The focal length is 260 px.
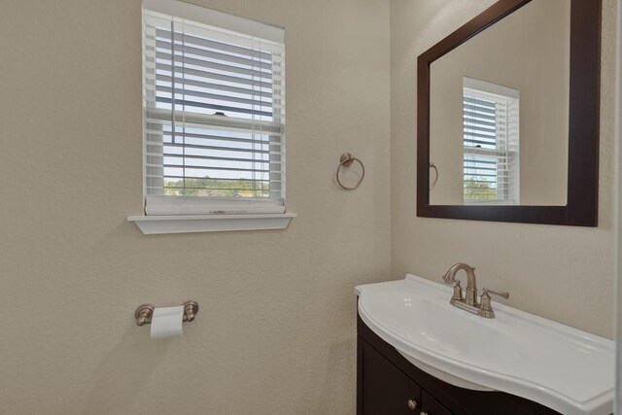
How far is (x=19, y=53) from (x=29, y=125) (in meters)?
0.24

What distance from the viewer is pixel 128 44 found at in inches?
40.4

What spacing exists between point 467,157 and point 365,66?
74 centimetres

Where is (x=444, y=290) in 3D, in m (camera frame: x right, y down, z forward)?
(0.57, 0.35, 1.12)

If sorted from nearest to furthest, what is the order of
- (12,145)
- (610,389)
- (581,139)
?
(610,389) < (581,139) < (12,145)

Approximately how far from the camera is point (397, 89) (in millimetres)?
1426

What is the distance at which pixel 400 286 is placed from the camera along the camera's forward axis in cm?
125

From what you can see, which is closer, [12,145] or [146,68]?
[12,145]

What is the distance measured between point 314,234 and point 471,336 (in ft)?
2.43

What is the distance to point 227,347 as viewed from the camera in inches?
46.2

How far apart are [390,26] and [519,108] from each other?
92cm

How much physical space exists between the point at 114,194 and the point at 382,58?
1.46m

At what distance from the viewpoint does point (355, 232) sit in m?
1.41

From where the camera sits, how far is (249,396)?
3.96 ft

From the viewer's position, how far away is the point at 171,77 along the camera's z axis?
3.64ft

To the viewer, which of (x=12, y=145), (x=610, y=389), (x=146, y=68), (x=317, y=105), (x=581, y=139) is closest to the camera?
(x=610, y=389)

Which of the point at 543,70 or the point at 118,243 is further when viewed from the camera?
the point at 118,243

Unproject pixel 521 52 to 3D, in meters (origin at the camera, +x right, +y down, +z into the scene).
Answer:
(0.71, -0.52, 0.89)

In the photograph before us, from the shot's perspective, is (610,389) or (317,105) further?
(317,105)

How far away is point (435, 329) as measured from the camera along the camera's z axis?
39.7 inches

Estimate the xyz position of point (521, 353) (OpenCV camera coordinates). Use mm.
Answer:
(561, 389, 705)

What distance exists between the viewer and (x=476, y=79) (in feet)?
3.47

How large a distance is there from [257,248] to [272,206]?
207 mm
